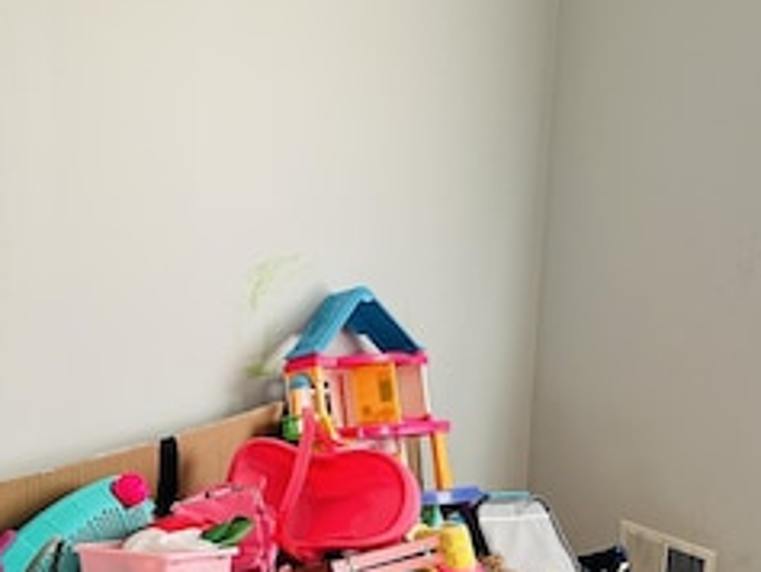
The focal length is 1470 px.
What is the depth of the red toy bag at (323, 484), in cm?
255.1
